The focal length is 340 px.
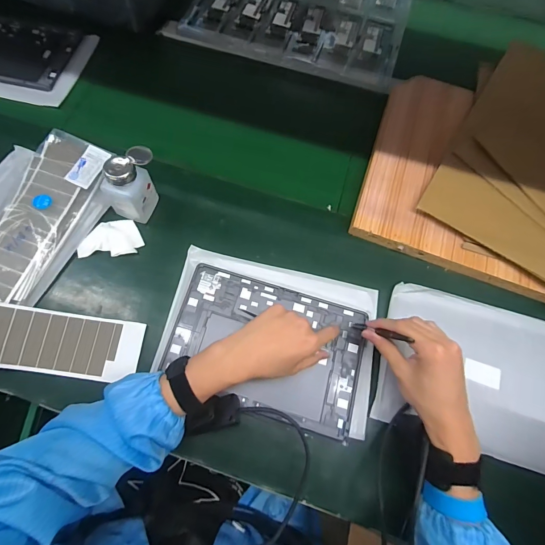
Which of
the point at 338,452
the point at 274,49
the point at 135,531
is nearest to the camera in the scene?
the point at 135,531

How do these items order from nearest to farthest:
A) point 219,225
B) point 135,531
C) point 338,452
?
1. point 135,531
2. point 338,452
3. point 219,225

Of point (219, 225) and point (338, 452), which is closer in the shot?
point (338, 452)

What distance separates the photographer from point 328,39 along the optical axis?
2.268 ft

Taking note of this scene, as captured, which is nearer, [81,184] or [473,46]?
[81,184]

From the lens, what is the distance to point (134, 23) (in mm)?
629

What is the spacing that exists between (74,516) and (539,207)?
71.5 cm

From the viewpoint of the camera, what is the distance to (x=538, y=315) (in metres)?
0.537

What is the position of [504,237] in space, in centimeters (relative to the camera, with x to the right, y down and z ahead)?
(33.9, -5.5, 52.8)

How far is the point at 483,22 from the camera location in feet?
2.610

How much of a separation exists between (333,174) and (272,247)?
182 millimetres

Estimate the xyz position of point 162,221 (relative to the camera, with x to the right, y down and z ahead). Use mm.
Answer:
(-173, -80, 511)

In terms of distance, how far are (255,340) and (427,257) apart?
300 mm

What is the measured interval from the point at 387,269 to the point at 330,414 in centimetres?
22.4

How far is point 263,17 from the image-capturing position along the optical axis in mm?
685

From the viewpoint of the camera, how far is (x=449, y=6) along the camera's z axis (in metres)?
0.788

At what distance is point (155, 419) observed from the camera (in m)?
0.354

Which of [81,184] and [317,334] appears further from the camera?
[81,184]

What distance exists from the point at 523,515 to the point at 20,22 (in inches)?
49.16

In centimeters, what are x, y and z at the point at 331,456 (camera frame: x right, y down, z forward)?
(7.1, 23.0, 45.1)

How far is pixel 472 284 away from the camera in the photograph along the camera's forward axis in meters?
0.543

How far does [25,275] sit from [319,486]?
0.473 meters

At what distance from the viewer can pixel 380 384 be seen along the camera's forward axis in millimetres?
471
